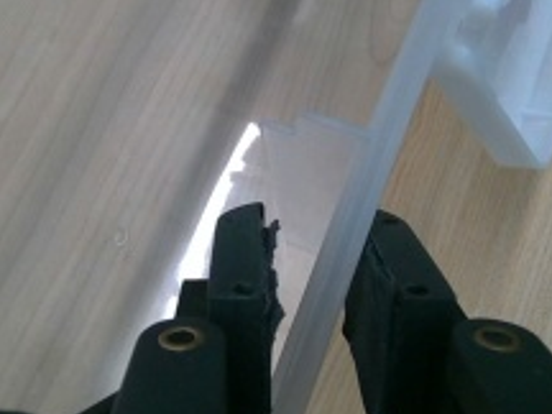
What is the distance between the surface at (474, 231) and the surface at (494, 374), measured point to point in centimeters? Answer in a sentence.
Answer: They're about 12.1 cm apart.
Quick one: depth of the surface at (474, 231) in centimeters? Tell me briefly.
Answer: Somewhere near 17.9 cm.
Estimate the true distance between the surface at (256, 42) and the surface at (366, 88). (Unit: centimeters) Tell me briefly.
Answer: Straight line: 4.3 cm.
Are the camera and the surface at (471, 24) less than 4 cm apart? (Y/N)
Answer: N.
What's nearer the camera in this picture, the surface at (494, 374) or the surface at (417, 164)? Answer in a sentence.
Answer: That's the surface at (494, 374).
the depth at the surface at (256, 42) in centimeters? Tell me briefly.
Answer: Estimated at 20.0 cm.
